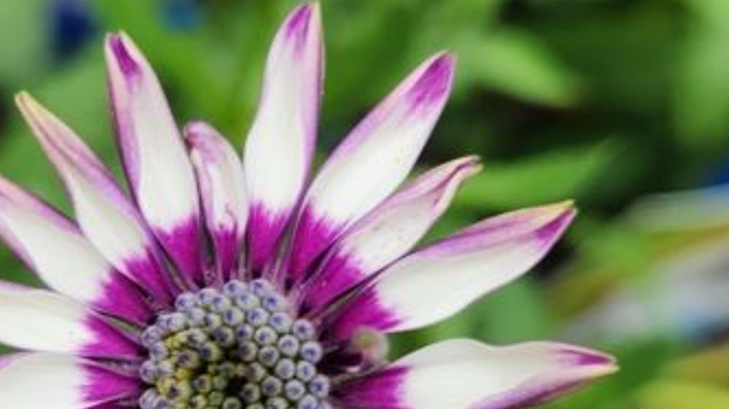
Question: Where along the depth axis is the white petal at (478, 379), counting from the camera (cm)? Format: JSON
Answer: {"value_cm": 18.0}

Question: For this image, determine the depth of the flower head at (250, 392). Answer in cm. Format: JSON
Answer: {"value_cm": 19.3}

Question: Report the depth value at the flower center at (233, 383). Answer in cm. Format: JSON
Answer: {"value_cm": 19.5}

